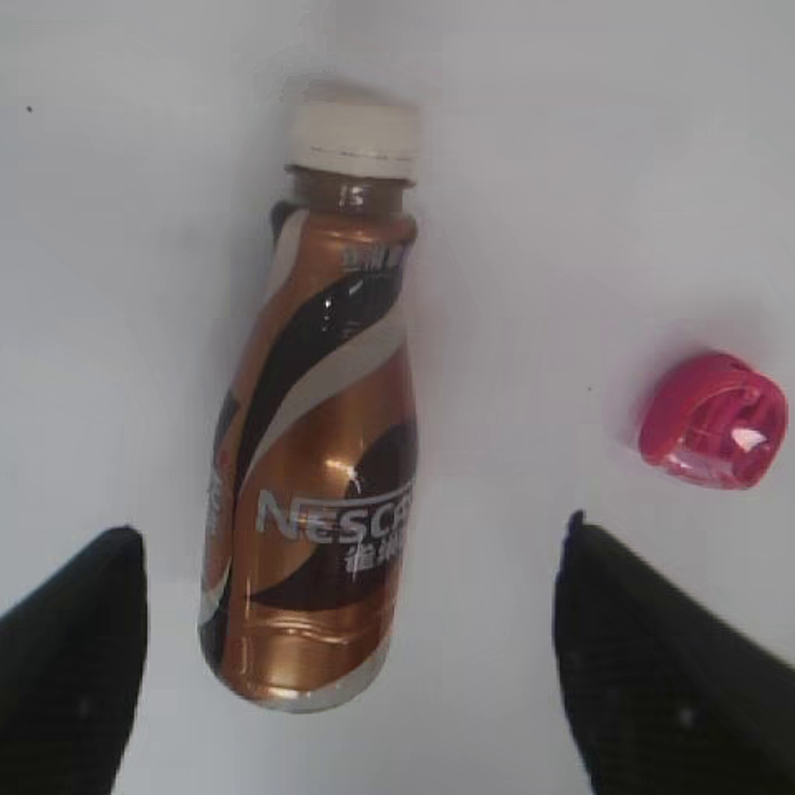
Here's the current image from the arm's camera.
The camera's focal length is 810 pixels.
Q1. Which direction along each gripper axis, and how far, to get the fingertips on the cream plastic cap?
A1. 1 mm to the left, 57 mm up and 91 mm forward, relative to the hand.

Q2. For the next grasp on the red pencil sharpener, shift left or shift right?
A2. Confirmed: right.

Q3. how much further forward from fingertips to the red pencil sharpener
A3. Approximately 123 mm.

